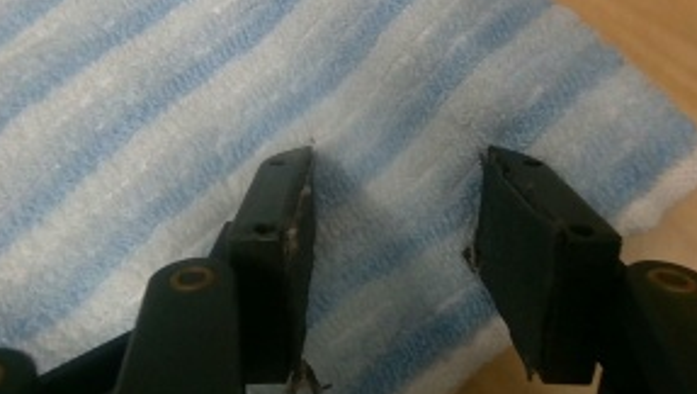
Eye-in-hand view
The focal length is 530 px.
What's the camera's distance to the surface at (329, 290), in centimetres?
~9.6 cm

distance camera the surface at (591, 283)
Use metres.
~0.072 m

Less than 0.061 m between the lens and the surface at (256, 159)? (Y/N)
N

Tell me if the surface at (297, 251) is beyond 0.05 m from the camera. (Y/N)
Y

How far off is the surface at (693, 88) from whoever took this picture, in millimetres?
~119 mm

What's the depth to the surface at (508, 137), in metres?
~0.099 m

